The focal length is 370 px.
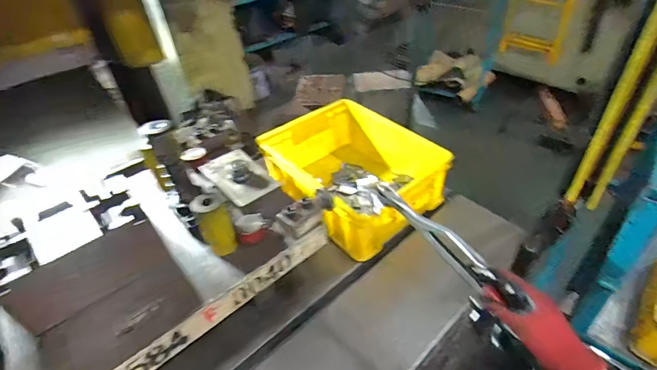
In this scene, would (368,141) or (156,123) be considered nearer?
(156,123)

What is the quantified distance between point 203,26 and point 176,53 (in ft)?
0.314

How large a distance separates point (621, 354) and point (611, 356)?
29 millimetres

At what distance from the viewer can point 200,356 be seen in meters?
0.575

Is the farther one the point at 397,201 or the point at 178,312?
the point at 178,312

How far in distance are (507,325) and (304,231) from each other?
0.317 meters

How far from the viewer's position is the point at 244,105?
41.01 inches

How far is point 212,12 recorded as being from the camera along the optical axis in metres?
0.903

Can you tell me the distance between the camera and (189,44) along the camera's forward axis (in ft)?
2.941

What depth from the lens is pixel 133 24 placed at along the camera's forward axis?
14.42 inches

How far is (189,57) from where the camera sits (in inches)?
35.65

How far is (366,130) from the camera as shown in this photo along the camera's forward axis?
910mm

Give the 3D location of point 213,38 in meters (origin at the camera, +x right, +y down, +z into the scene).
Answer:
(-0.277, -0.359, 0.927)

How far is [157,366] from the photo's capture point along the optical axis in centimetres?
50.9

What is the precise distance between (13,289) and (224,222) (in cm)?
23.9

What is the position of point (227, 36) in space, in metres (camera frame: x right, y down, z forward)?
(-0.252, -0.377, 0.953)

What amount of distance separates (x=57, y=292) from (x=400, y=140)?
2.085ft

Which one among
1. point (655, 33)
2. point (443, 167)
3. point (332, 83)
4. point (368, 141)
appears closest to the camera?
point (655, 33)

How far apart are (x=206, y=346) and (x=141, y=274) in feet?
0.477

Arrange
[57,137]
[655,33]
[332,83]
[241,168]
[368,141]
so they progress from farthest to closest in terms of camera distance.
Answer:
1. [332,83]
2. [57,137]
3. [368,141]
4. [241,168]
5. [655,33]

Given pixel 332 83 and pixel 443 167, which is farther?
pixel 332 83

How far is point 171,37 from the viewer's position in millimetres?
899

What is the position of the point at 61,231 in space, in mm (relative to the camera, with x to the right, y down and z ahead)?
(-342, 59, 513)
